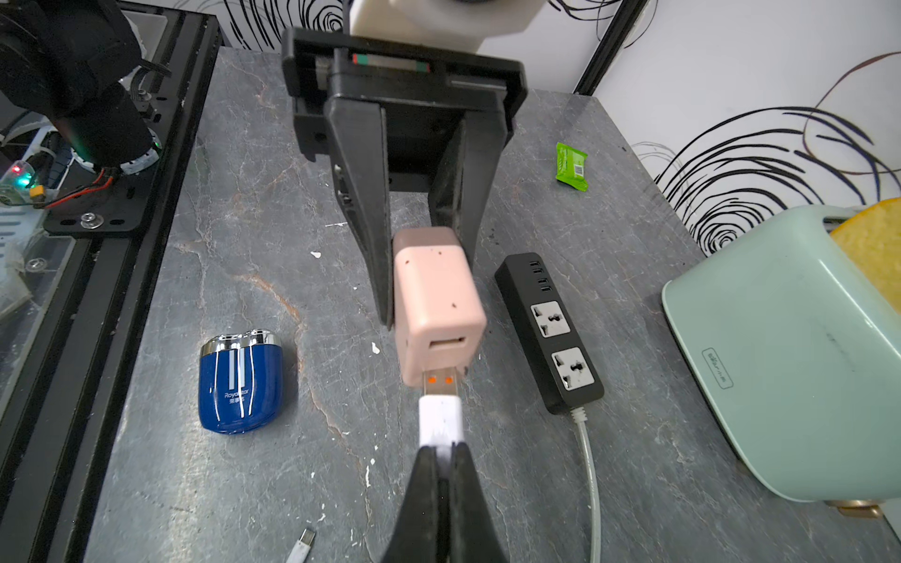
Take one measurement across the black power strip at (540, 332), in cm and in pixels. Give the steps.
Physical size ≈ 5.8 cm
Endpoints: (520, 341), (572, 320)
Size in the image = √((572 - 520)² + (341 - 320)²) = 56 px
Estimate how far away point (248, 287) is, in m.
0.301
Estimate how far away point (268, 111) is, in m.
0.426
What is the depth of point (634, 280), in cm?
42.4
